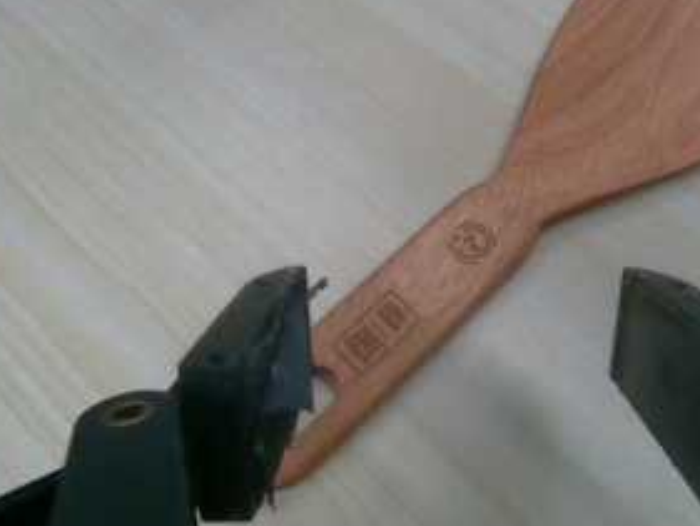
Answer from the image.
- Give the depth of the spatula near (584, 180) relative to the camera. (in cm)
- It's about 14.5 centimeters away.
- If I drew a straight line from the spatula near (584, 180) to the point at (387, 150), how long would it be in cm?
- Around 5.8 centimeters, point to point.
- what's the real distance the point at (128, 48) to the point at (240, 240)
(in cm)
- Around 8.1 centimeters, point to point.
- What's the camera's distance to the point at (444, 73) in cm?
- Close to 17.1 centimeters.
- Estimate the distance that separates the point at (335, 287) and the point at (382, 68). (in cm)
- Around 7.5 centimeters.
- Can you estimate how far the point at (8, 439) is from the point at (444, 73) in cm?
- approx 15.7 centimeters
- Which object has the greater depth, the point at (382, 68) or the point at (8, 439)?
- The point at (382, 68), I'd say.
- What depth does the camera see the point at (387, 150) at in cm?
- Looks like 16.2 centimeters.
